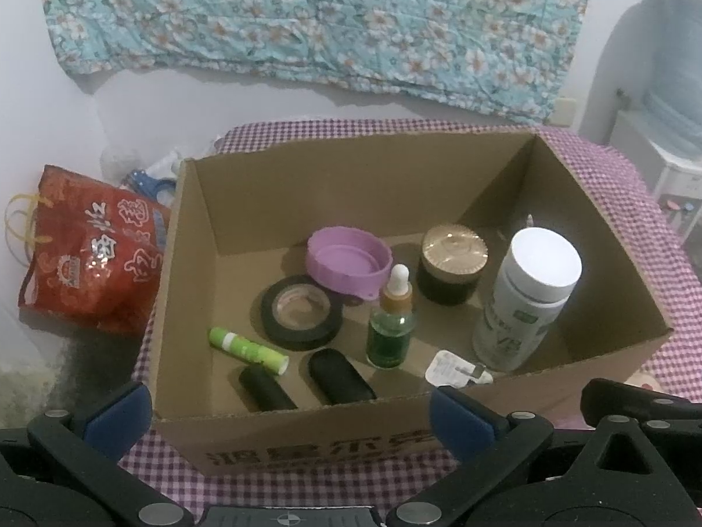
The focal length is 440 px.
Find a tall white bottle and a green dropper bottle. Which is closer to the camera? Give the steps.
Tall white bottle: at (526, 298), depth ≈ 24.1 cm
Green dropper bottle: at (391, 326), depth ≈ 28.3 cm
Compare the depths: 24.1 < 28.3
Closer to the camera: tall white bottle
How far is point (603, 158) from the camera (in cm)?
47.4
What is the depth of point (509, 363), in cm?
29.5
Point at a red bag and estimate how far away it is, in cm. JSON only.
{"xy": [92, 251], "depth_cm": 70.6}
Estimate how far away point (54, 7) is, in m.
0.704
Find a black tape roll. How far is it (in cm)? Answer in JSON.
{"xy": [302, 313], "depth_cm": 36.3}
